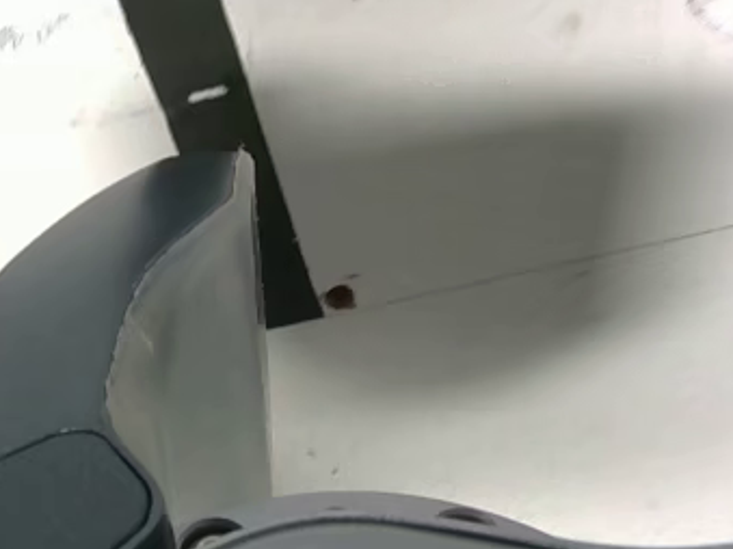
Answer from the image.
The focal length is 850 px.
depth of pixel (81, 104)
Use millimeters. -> About 174 mm.
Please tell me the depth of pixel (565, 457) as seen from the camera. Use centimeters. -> About 26.8 cm.
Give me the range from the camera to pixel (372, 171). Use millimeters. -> About 196 mm.
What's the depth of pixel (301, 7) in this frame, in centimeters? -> About 16.9 cm.
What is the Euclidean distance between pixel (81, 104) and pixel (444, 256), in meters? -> About 0.095 m.
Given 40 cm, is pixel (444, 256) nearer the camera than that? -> Yes.
